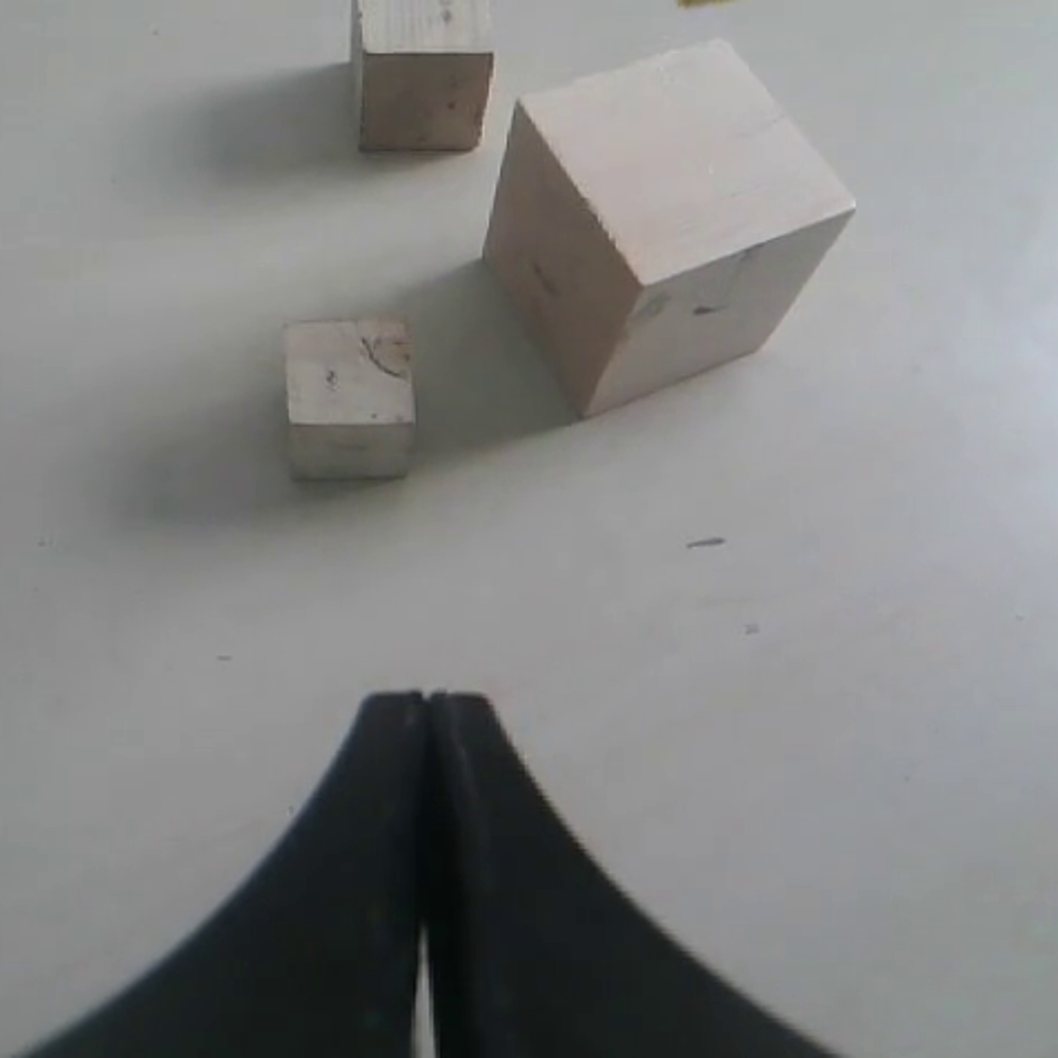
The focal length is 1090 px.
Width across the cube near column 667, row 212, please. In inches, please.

Roughly 4.3 inches.

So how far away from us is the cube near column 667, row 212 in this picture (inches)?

Roughly 13.0 inches.

